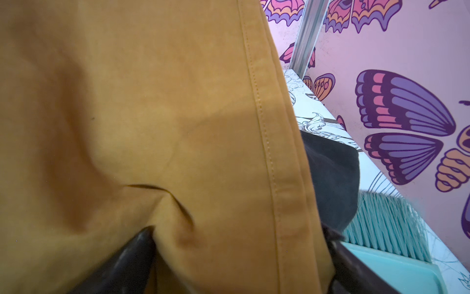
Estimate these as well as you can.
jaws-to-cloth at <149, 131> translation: left 4.4 centimetres / up 5.5 centimetres / forward 1.7 centimetres
